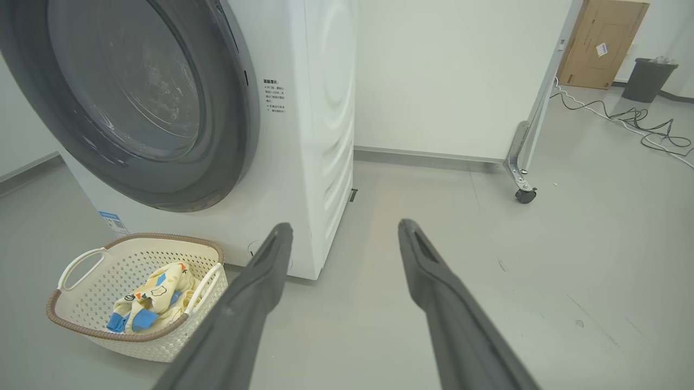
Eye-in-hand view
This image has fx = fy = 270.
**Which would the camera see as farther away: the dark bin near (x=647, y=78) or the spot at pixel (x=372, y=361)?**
the dark bin near (x=647, y=78)

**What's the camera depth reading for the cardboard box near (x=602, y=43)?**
~2.07 m

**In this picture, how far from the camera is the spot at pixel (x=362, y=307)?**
~0.60 m

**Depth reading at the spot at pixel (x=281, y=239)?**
~0.09 m

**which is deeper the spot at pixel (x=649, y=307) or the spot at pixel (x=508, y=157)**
the spot at pixel (x=508, y=157)

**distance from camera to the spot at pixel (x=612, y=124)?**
~1.53 m

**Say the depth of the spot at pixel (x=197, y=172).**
~0.46 m

